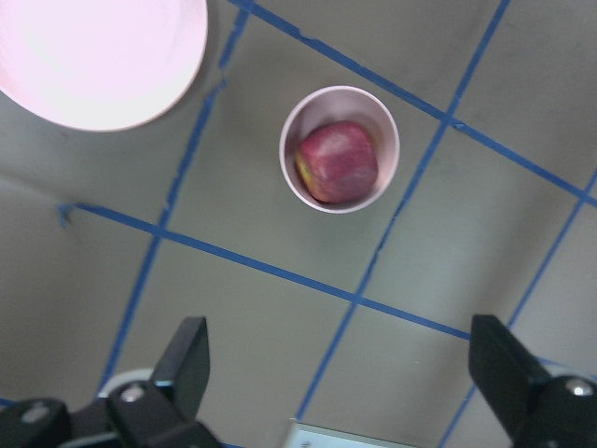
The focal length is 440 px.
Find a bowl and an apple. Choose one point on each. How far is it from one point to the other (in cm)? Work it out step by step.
Bowl: pixel (337, 103), depth ≈ 44.5 cm
Apple: pixel (337, 162), depth ≈ 41.3 cm
Gap across the image ≈ 6.5 cm
Depth gap = 44.5 - 41.3 = 3.2 cm
Distance = √(gap across the image² + depth gap²) = √(6.5² + 3.2²) = 7.2 cm
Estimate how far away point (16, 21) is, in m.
0.357
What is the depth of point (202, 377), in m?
0.138
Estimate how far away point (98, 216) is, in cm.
43.6
